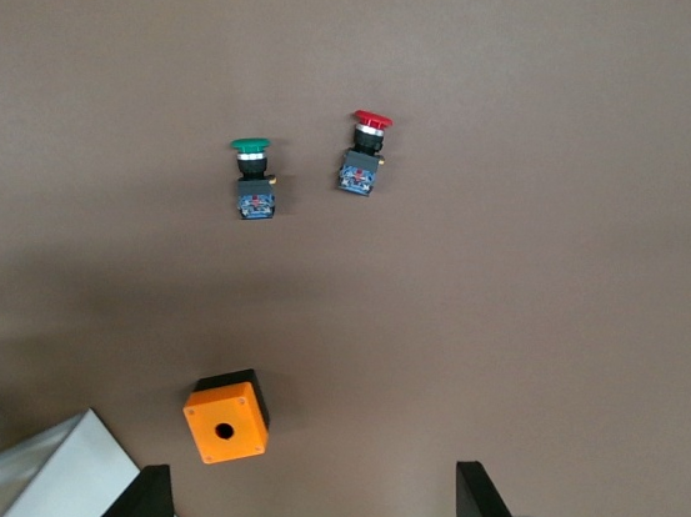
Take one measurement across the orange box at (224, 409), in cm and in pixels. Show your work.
Physical span ≈ 9.6 cm
Opposite edges: (218, 376), (235, 458)
Apparent span = √((235 − 218)² + (458 − 376)²) = 84 px
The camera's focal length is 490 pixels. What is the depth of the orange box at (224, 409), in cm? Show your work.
Depth = focal length × physical span / apparent span = 490 × 9.6 / 84 = 56.0 cm
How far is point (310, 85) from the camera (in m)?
0.475
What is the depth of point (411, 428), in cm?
61.6
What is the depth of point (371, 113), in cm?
48.4
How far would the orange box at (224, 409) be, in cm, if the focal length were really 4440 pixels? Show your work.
Depth = focal length × physical span / apparent span = 4440 × 9.6 / 84 = 507.4 cm
